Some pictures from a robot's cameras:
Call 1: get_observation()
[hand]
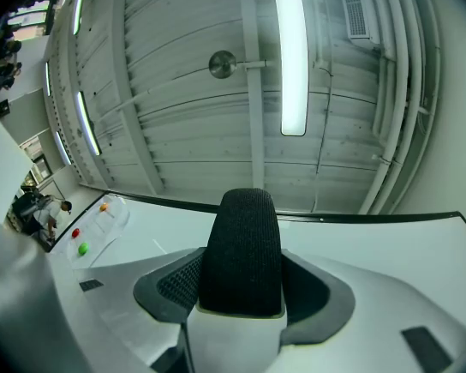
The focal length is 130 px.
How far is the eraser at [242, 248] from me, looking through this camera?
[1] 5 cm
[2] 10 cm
[2] 10 cm
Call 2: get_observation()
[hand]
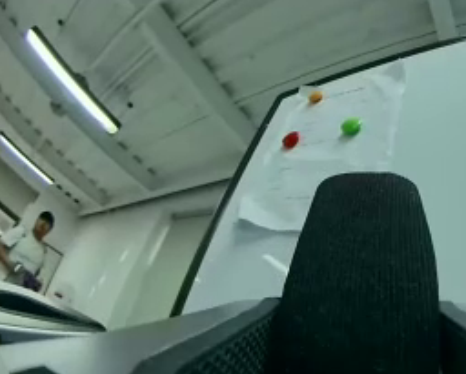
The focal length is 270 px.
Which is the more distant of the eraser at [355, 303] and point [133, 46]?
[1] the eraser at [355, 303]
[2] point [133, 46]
[2] point [133, 46]
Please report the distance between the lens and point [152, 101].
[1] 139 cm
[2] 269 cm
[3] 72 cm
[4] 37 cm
[2] 269 cm
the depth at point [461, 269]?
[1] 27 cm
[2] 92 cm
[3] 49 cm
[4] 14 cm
[4] 14 cm
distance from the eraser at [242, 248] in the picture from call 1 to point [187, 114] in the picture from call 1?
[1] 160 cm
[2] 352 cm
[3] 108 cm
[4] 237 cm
[1] 160 cm
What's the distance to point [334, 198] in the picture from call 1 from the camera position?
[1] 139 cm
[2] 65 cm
[1] 139 cm
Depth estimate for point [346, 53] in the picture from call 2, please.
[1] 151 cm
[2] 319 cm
[1] 151 cm
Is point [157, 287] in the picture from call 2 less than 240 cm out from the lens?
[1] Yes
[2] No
[2] No
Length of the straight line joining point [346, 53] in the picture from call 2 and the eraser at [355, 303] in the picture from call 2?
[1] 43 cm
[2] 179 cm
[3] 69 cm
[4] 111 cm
[2] 179 cm
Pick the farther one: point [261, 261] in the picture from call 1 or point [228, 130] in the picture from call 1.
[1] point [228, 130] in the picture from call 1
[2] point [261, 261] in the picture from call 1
[1] point [228, 130] in the picture from call 1
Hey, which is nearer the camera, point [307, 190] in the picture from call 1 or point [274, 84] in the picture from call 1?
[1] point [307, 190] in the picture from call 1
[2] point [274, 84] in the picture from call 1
[2] point [274, 84] in the picture from call 1
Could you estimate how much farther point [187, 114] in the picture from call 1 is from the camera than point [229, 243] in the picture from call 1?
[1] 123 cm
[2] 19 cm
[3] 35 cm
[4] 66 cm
[1] 123 cm
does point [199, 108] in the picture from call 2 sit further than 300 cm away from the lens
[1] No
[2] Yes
[1] No
